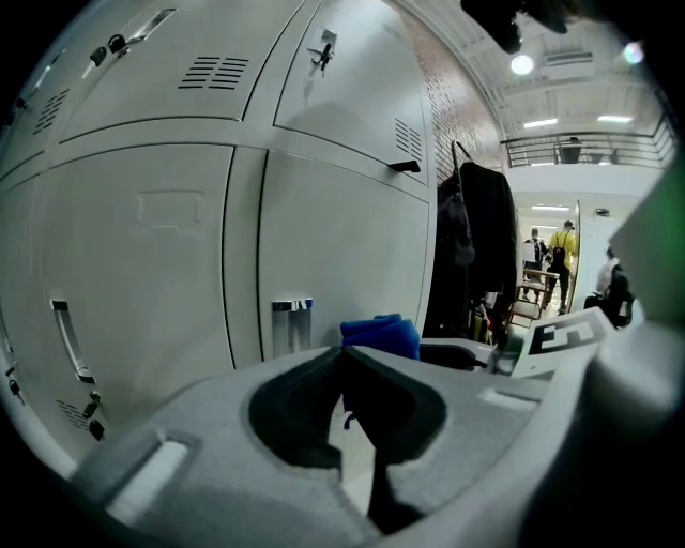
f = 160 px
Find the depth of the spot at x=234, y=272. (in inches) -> 5.3 in.
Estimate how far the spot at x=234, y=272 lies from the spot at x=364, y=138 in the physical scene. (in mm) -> Approximately 224 mm.
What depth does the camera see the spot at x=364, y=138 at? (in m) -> That's 0.179 m.
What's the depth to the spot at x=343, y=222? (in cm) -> The depth is 18.1 cm.
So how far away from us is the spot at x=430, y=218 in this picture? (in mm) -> Approximately 267 mm.
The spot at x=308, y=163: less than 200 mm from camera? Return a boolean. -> true
